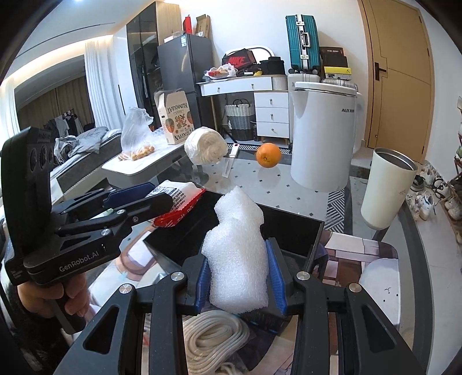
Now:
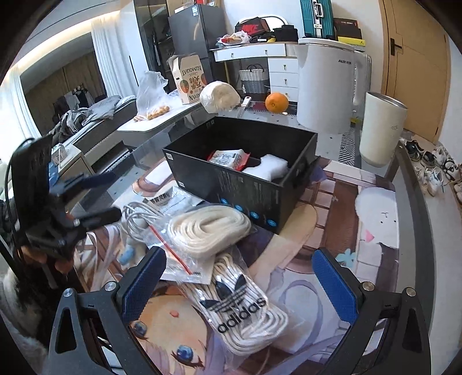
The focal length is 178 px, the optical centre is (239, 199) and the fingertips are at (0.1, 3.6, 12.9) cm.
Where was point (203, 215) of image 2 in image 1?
[199, 326]
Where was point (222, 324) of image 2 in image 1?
out of view
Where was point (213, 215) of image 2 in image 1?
[210, 325]
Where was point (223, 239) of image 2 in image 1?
[223, 357]
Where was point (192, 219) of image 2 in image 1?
[187, 332]
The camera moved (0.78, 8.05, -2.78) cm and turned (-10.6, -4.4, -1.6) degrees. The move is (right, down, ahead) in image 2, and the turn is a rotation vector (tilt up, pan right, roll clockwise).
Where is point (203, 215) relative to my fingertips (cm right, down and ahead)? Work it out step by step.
Match in image 1: (199, 326)
Lens distortion: too large to triangulate
Depth ≈ 18.6 cm
Right of the camera = (x − centre x) × depth / focal length = (203 − 239) × 18.6 / 178 = -3.8 cm
Down from the camera = (y − centre y) × depth / focal length = (215 − 199) × 18.6 / 178 = 1.7 cm
From the fingertips = (right, down, depth) − fingertips = (-3.8, 1.7, 18.6) − (0.1, 3.6, 12.9) = (-3.9, -1.9, 5.7) cm
Would the fingertips close on that exact spot? no
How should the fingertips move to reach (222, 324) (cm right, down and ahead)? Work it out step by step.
Match in image 1: out of view, so can't triangulate
Depth ≈ 11.5 cm
Right of the camera ≈ -1.4 cm
Down from the camera ≈ 9.9 cm
From the fingertips = (right, down, depth) − fingertips = (-1.4, 9.9, 11.5) − (0.1, 3.6, 12.9) = (-1.5, 6.3, -1.4) cm
Would the fingertips close on that exact spot? no
